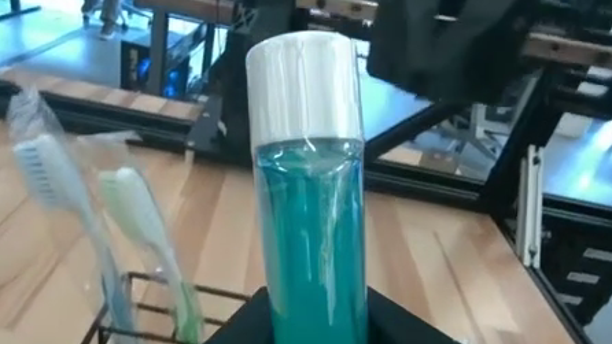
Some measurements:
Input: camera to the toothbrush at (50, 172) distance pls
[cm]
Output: The depth is 15.7 cm.
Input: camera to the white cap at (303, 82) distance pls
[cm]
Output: The depth is 8.3 cm.
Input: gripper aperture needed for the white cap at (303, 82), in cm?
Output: 2.1 cm
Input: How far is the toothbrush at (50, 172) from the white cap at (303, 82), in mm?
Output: 113 mm or so.
